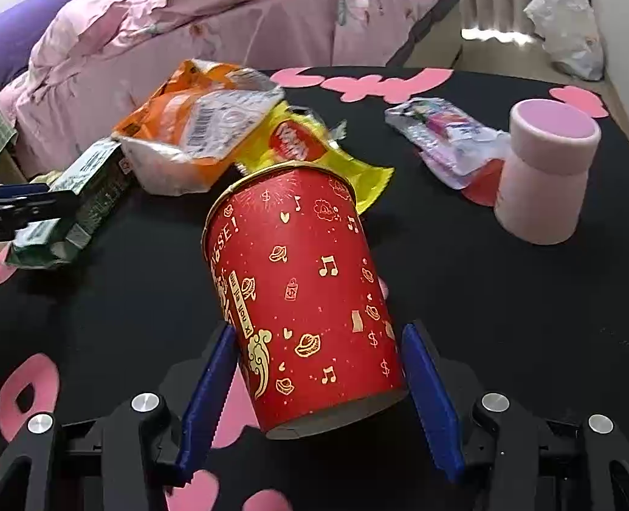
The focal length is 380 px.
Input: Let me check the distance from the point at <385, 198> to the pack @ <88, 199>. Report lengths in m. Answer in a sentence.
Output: A string stretched from the point at <385, 198> to the pack @ <88, 199> would measure 0.219 metres.
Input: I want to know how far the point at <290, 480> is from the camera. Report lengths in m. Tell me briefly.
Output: The camera depth at the point at <290, 480> is 0.125 metres.
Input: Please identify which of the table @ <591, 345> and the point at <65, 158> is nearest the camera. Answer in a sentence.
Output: The table @ <591, 345> and the point at <65, 158> differ in depth, and the closer of them is the table @ <591, 345>.
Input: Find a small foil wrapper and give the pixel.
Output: <445, 138>
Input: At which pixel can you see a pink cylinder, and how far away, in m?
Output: <543, 175>, 0.157 metres
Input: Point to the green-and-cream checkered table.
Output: I'd need a view that shows the green-and-cream checkered table, and this one doesn't.
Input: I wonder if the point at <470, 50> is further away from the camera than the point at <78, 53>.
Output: yes
